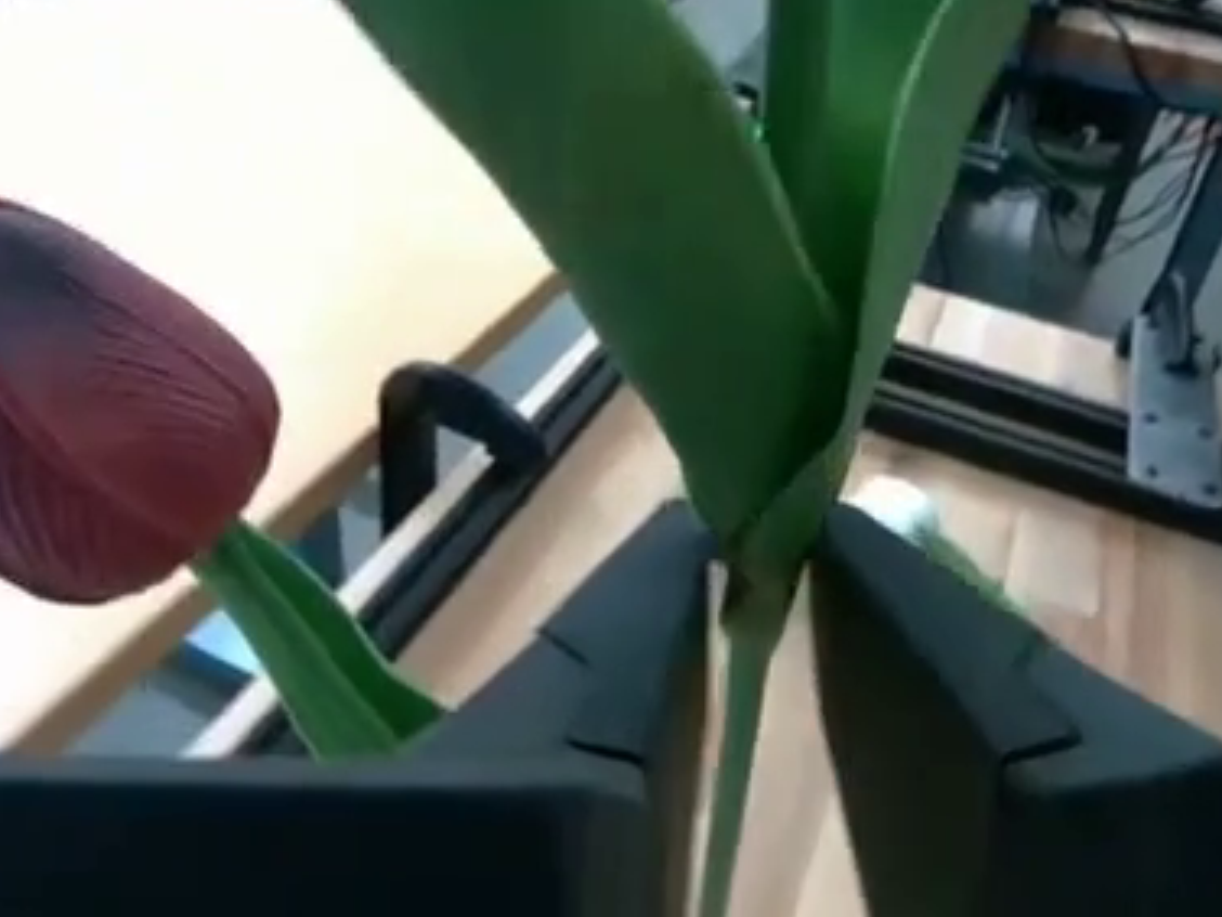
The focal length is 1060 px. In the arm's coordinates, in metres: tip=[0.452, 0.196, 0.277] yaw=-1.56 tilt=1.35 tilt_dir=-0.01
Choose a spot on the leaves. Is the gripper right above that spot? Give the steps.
Leaves: pixel (606, 141)
Going straight down, the gripper lands at: (771, 556)
Error right in the image ≈ -0.019 m
Error up in the image ≈ -0.006 m (measured in the arm's xy plane; from this camera angle, the point appears above the landing spot)
Image right, in the arm's axes = (cos(yaw), sin(yaw)) = (cos(-1.56), sin(-1.56)) = (0.011, -1.000)
Image up, in the arm's axes = (-sin(yaw), cos(yaw)) = (1.000, 0.011)
Move = error right × image right + error up × image up = -0.019 × (0.011, -1.000) + (-0.006) × (1.000, 0.011) = (-0.006, 0.019) m
Goal = tip + move = (0.452, 0.196) + (-0.006, 0.019) = (0.446, 0.215) m
Length of the move = √((-0.006)² + 0.019²) = 0.01992 m
Lined up (within 0.02 m)? 0.01992 < 0.02, so yes
